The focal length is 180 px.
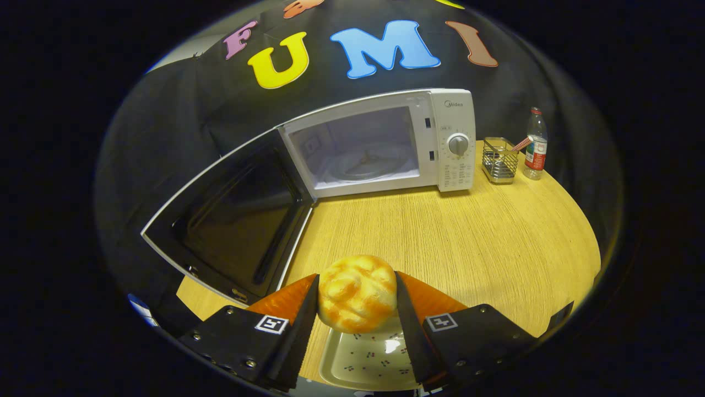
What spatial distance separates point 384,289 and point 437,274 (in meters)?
0.159

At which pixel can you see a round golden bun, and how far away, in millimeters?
(357, 291), 106 millimeters

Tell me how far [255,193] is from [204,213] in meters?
0.114

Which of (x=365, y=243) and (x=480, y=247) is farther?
(x=365, y=243)

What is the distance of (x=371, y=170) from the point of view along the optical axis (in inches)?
17.24

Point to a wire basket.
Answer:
(499, 161)

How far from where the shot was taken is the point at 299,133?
0.369m

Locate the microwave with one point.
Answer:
(379, 144)

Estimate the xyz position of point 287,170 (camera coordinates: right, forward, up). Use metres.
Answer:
(-0.156, 0.377, 0.090)

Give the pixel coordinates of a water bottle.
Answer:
[535,144]

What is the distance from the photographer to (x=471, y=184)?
1.072ft

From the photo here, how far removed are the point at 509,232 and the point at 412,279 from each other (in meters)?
0.251

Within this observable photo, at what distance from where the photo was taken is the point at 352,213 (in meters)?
0.387

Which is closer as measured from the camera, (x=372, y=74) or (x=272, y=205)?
(x=272, y=205)

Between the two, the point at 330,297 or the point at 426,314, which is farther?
the point at 330,297

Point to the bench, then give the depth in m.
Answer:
[468, 237], 0.257 m

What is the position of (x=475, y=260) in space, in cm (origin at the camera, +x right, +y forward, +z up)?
(17.9, 21.9, -9.5)

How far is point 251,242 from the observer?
0.248m

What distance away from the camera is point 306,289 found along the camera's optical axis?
11.0cm

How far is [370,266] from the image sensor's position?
0.127 m

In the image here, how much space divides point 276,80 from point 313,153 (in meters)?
0.507

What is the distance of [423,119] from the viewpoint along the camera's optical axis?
263 mm

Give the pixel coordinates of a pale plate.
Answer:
(369, 361)
